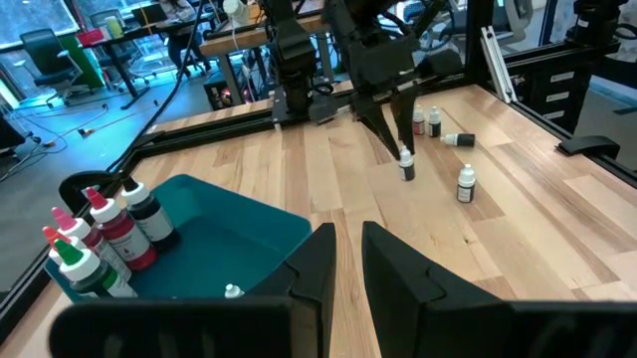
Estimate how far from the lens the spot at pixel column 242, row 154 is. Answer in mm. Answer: 609 mm
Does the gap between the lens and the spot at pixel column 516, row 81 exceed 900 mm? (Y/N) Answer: N
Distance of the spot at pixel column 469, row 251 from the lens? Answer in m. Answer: 0.330 m
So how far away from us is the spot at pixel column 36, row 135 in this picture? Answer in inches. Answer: 146.0 in
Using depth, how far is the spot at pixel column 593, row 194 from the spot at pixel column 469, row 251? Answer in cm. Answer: 16.6 cm
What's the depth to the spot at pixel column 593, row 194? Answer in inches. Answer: 14.1 in
